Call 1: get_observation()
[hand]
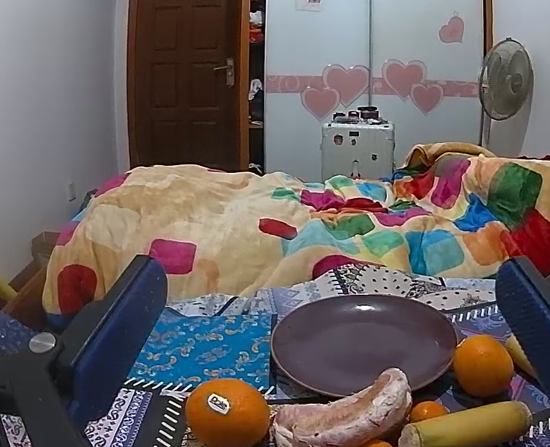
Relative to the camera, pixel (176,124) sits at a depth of 2.74m.
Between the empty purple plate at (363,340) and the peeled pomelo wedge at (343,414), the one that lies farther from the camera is the empty purple plate.
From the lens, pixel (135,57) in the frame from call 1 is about 2.58m away.
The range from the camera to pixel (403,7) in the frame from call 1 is 1.97m.
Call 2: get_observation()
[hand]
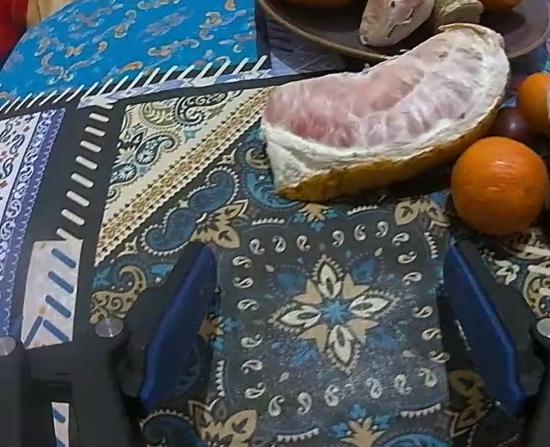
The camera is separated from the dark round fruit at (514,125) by 0.14m.
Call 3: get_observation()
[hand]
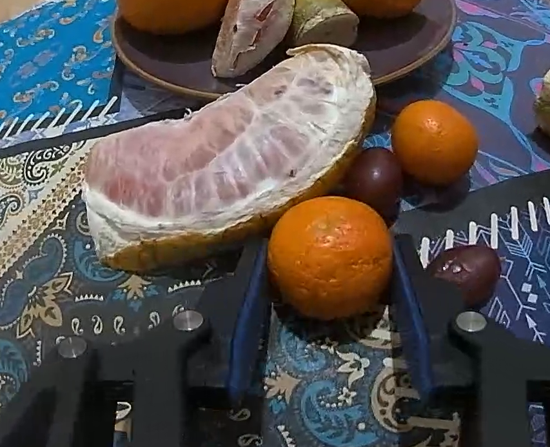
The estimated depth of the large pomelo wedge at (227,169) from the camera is 0.12m.
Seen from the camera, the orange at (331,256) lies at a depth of 0.10m.
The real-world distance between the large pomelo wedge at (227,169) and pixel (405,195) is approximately 0.07m.
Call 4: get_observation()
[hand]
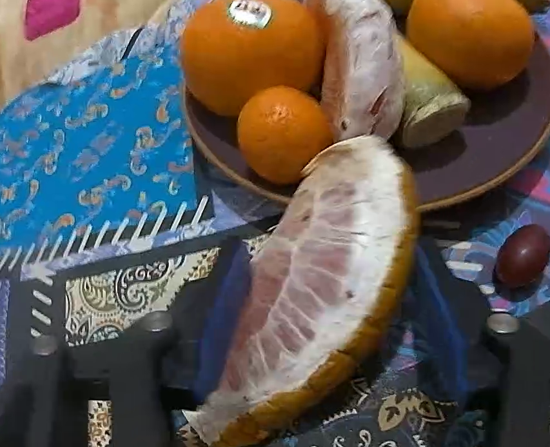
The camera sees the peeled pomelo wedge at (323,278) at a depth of 0.11m.
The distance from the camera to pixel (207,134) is 0.17m.
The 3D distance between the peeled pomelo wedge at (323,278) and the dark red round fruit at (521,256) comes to 0.07m.
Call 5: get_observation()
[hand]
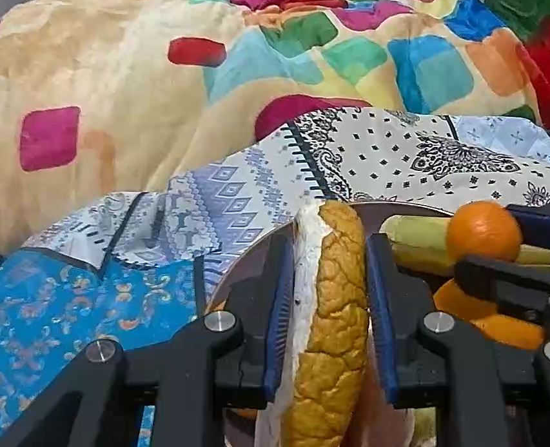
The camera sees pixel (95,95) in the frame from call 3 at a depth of 0.18m.
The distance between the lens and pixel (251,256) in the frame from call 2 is 0.14m.
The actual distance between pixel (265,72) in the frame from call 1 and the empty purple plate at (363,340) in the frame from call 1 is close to 1.97m.
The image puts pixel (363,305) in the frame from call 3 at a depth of 0.11m.
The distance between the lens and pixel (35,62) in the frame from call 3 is 0.20m.
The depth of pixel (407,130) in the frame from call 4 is 0.14m.
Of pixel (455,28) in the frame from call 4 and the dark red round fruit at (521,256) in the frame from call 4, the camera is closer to the dark red round fruit at (521,256) in the frame from call 4.
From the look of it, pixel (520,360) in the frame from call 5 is 0.07m from the camera.
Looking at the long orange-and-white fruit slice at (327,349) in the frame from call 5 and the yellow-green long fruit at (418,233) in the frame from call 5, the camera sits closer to the long orange-and-white fruit slice.
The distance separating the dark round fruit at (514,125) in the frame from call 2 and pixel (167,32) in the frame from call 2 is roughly 0.21m.
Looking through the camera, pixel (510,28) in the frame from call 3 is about 0.20m away.
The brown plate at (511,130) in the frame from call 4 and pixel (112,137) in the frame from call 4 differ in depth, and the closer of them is the brown plate at (511,130) in the frame from call 4.
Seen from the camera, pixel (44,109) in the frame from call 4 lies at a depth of 0.23m.
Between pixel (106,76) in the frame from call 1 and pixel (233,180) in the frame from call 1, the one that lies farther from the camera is pixel (106,76) in the frame from call 1.
